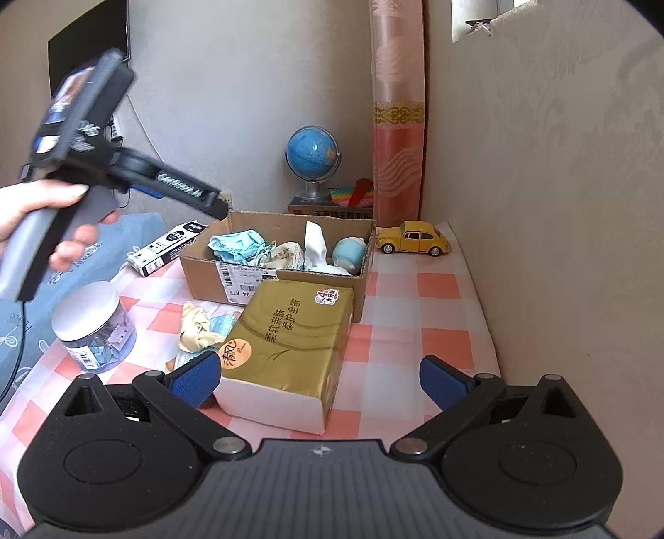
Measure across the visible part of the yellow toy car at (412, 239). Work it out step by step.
True span ≈ 5.1 cm
Endpoints: (412, 252), (414, 220)
Span in pixels = sqrt((414 - 412)^2 + (252 - 220)^2) = 32 px
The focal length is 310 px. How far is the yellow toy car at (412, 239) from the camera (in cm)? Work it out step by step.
Depth = focal length * true span / span in pixels = 310 * 5.1 / 32 = 49.4 cm
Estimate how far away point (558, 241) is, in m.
0.193
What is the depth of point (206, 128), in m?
1.226
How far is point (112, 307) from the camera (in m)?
0.291
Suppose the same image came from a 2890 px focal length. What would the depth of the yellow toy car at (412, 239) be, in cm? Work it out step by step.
Depth = focal length * true span / span in pixels = 2890 * 5.1 / 32 = 460.6 cm
